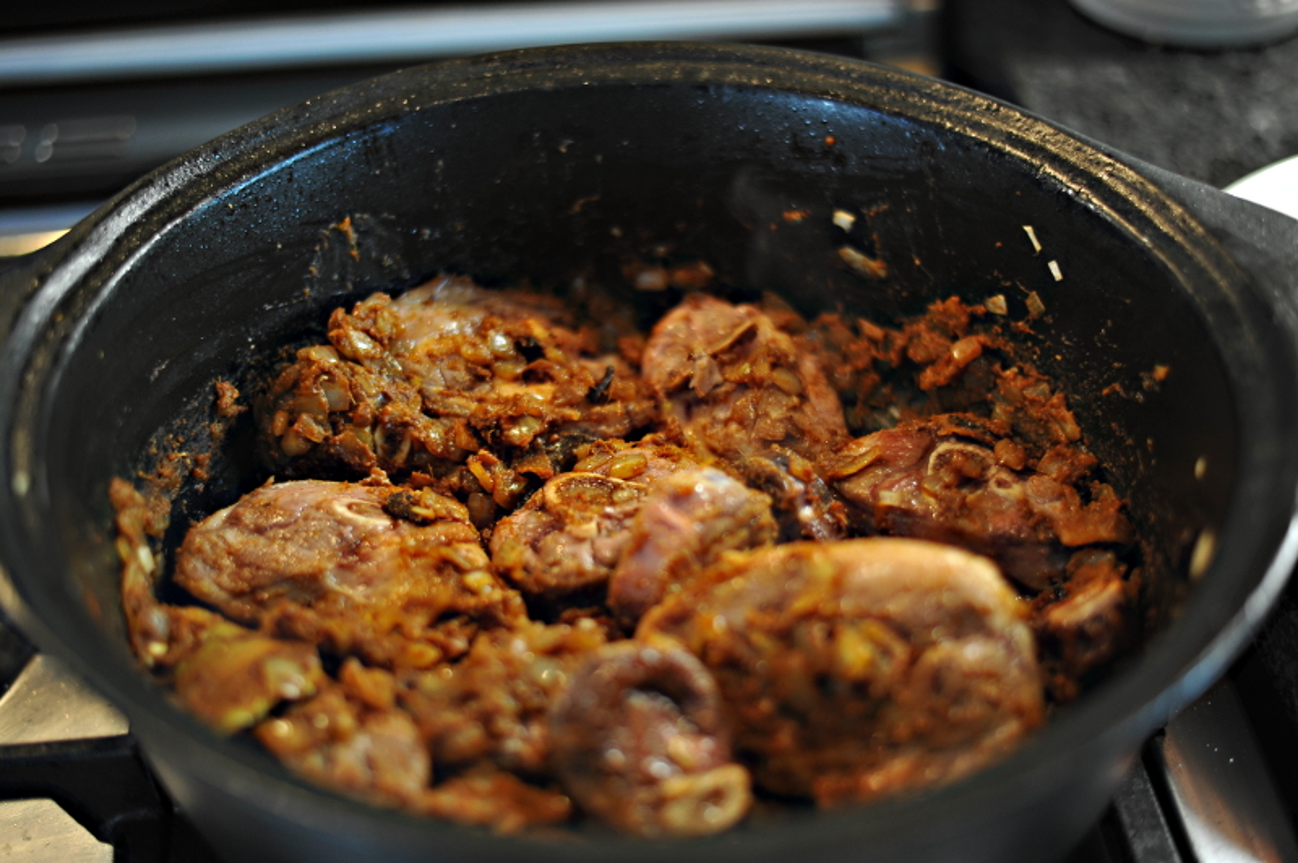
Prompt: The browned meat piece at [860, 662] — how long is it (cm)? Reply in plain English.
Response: I'd put the browned meat piece at [860, 662] at 8.0 cm.

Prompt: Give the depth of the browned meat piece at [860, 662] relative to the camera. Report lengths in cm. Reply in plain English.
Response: It's 27.4 cm away.

